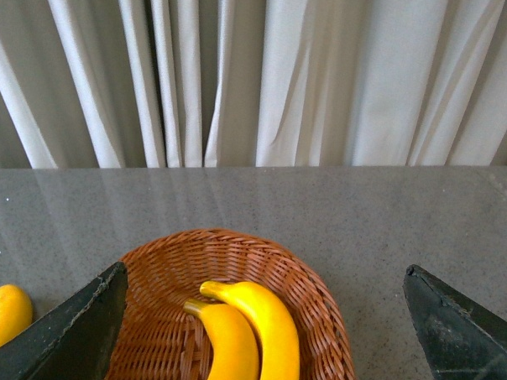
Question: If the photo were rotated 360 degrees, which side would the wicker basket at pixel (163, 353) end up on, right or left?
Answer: Left

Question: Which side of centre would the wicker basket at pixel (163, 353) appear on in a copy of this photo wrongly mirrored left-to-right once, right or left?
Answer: Right

